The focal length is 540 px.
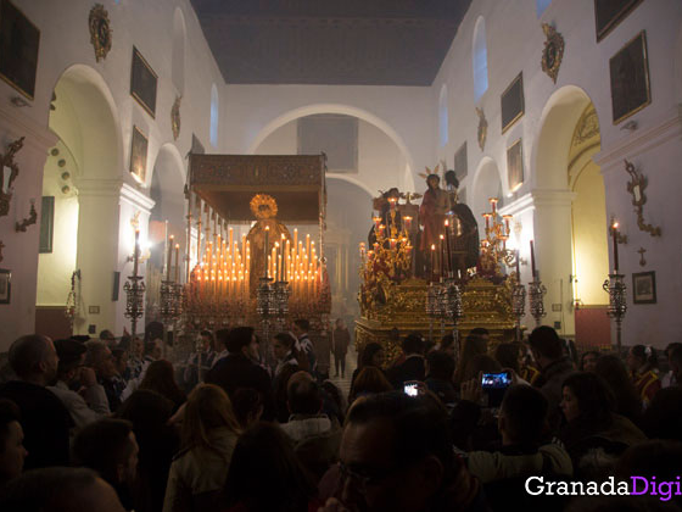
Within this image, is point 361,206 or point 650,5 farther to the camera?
point 361,206

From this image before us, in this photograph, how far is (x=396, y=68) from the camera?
23.0m

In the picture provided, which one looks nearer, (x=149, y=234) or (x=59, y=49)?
(x=59, y=49)

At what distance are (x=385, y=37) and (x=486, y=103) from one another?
5.89 meters

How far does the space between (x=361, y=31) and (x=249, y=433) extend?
20669 mm

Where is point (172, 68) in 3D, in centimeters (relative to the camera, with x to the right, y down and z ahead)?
(-533, -591, 1707)

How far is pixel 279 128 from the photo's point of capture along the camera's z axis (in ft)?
91.1

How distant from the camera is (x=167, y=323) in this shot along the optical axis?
24.9 feet

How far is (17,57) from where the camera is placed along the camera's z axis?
8.11 meters

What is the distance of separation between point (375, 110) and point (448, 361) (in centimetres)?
2138

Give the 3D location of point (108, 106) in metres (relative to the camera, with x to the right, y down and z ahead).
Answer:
(-5.04, -3.24, 11.75)

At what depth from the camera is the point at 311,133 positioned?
27533 millimetres

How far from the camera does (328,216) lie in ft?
94.9

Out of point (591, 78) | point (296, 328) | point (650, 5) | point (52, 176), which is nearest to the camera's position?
point (296, 328)

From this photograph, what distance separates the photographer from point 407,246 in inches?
403

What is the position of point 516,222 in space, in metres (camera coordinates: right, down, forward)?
(4.78, -0.91, 14.49)

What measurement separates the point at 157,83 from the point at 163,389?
1321cm

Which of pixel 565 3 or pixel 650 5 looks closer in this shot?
pixel 650 5

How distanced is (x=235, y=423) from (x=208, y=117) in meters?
20.1

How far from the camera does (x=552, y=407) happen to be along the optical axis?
133 inches

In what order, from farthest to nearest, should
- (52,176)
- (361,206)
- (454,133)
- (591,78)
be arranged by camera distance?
(361,206) > (454,133) > (52,176) > (591,78)

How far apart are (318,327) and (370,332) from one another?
1.05m

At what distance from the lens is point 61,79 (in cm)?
1085
